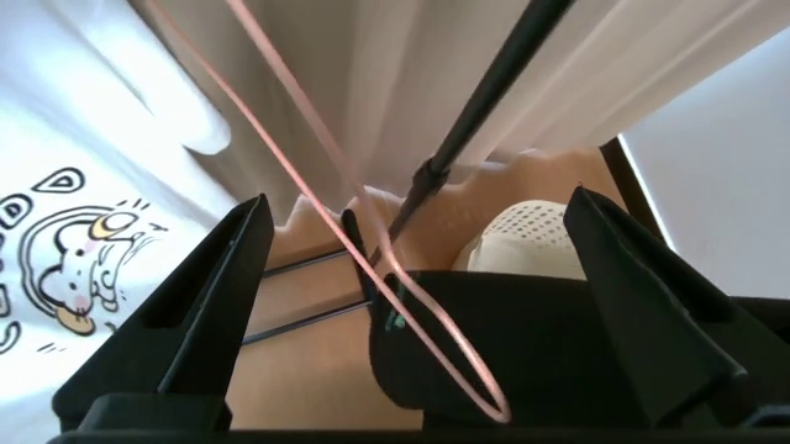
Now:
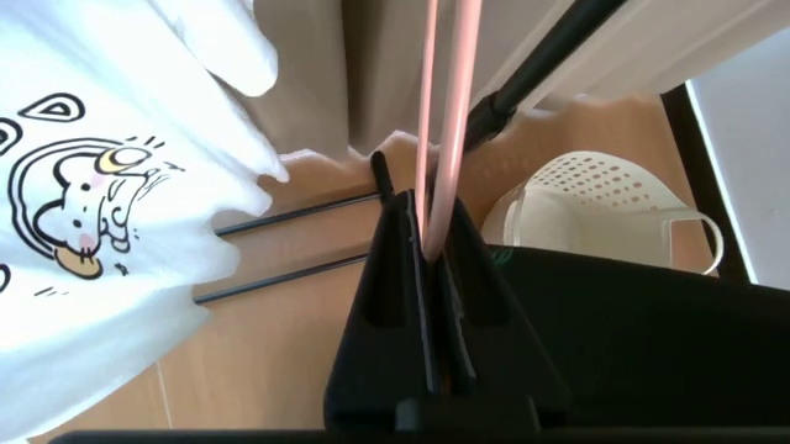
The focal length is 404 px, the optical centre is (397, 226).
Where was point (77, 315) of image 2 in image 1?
[65, 373]
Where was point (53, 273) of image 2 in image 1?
[54, 330]
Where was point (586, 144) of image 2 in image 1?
[538, 194]
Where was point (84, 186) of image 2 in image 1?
[79, 252]
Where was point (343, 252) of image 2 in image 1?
[319, 307]
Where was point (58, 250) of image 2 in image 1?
[58, 310]
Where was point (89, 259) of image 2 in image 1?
[83, 318]
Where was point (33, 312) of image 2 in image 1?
[34, 368]
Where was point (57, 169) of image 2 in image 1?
[57, 237]
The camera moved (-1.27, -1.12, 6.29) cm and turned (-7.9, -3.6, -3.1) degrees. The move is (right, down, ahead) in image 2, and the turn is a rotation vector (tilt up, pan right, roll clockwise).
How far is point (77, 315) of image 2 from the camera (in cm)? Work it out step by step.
In image 1: (65, 373)
Lens distortion: too large to triangulate
Estimated depth ≈ 38.9 cm
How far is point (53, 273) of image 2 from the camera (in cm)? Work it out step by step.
In image 1: (54, 330)
Lens distortion: too large to triangulate
Estimated depth ≈ 31.8 cm
